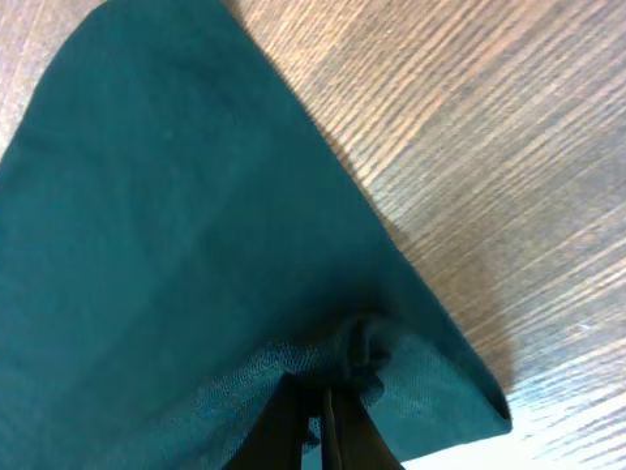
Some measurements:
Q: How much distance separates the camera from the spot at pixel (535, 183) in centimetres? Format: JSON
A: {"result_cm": 15.1}
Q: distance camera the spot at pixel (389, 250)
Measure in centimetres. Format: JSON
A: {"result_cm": 17.8}
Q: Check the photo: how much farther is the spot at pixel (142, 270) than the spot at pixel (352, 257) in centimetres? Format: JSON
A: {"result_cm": 5.9}
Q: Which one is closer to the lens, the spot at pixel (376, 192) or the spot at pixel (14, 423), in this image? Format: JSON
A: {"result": "spot at pixel (376, 192)"}
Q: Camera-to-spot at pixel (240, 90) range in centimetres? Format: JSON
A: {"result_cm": 19.6}
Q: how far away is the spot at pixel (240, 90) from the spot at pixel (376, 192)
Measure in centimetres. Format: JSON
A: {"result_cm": 8.0}
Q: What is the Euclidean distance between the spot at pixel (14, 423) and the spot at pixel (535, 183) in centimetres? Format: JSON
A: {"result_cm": 40.8}
